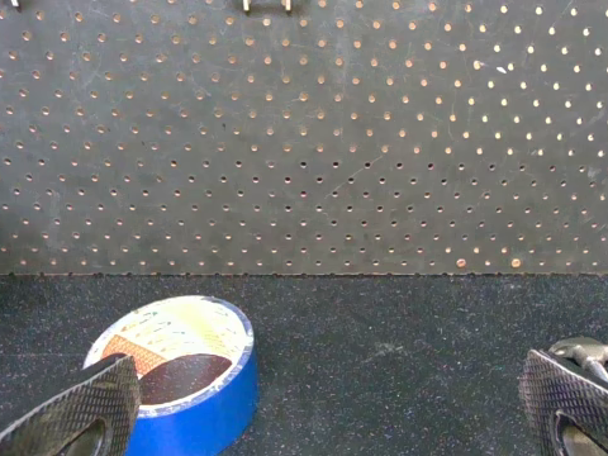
- Is the separation between pixel <131, 188> and the camera under 80 cm?
- Yep
- What depth does the camera see pixel <525, 238> at? A rough figure will do.
- 36 cm
- Give me the depth of pixel <356, 108>. A rough figure will do.
- 32 cm
- Estimate depth: pixel <469, 392>. A rough figure will do.
- 27 cm
- please estimate depth for pixel <222, 57>
A rough figure will do.
- 30 cm
